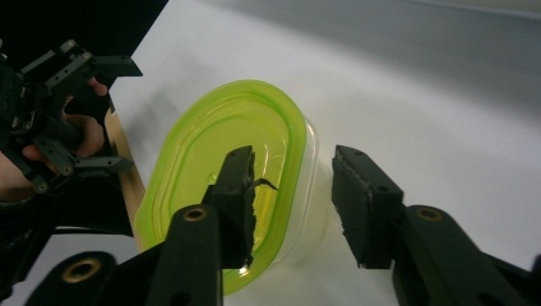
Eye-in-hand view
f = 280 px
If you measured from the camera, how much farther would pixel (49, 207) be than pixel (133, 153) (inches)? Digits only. 2.4
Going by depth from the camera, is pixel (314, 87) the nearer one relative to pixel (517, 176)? nope
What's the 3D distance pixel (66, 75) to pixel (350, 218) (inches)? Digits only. 11.2
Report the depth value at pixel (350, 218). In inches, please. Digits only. 3.4
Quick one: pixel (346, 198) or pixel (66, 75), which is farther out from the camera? pixel (66, 75)
